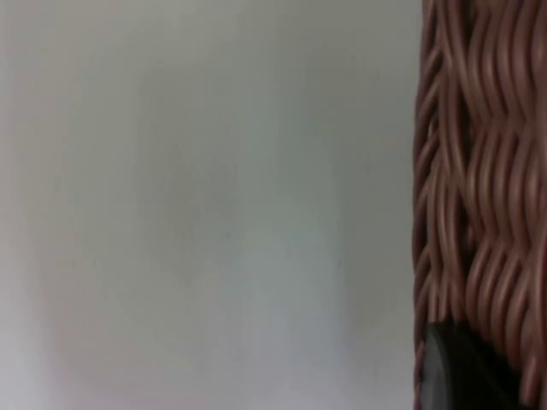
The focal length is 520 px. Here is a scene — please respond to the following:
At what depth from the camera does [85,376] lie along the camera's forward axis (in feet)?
0.670

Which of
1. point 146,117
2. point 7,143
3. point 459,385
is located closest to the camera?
point 459,385

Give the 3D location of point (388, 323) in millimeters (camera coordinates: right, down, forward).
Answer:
(59, 58, 278)

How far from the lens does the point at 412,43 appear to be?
0.276m

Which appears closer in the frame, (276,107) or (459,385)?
(459,385)

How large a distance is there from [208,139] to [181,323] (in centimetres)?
7.9

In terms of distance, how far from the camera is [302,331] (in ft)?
0.826

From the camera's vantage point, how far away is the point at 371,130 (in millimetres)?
266

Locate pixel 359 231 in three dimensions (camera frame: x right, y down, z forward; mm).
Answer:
(42, 8, 266)

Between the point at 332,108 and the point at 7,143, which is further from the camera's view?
the point at 332,108

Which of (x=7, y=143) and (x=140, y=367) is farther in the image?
(x=140, y=367)

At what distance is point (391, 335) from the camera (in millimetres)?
279

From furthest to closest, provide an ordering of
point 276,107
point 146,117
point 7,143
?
point 276,107, point 146,117, point 7,143

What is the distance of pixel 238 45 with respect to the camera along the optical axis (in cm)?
22.9

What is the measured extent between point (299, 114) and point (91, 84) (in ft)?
0.304

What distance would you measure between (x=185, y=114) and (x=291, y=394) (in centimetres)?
13.9

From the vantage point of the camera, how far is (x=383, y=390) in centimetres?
27.8

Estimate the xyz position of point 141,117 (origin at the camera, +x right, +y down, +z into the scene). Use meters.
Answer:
(-0.054, -0.039, 0.210)

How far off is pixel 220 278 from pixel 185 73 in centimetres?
8.8

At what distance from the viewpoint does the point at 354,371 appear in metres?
0.268

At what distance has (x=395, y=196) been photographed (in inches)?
10.87

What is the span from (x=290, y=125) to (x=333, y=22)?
56mm

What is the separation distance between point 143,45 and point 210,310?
4.45 inches
